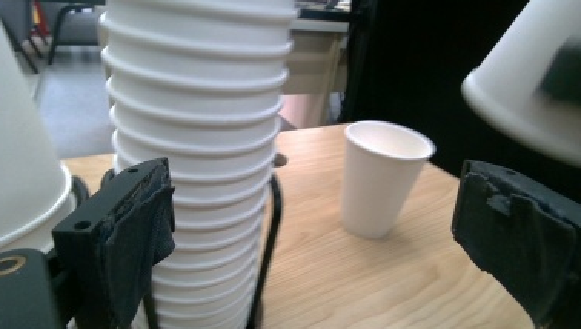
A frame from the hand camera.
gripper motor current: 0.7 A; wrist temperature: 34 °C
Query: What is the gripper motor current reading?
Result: 0.7 A
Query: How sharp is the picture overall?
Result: It is somewhat soft and grainy, with the background looking blurry.
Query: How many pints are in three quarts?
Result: There are six pints in three quarts.
Query: Is the camera more than 300 millimetres away from the point at <172, 68>?
Result: no
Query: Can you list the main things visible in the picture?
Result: White cups, black gripper fingers, wooden table
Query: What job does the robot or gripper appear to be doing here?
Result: Handling or stacking paper cups
Query: Would the lone cup seen at <380, 177> be more than 180 millimetres from the camera in this shot?
Result: yes
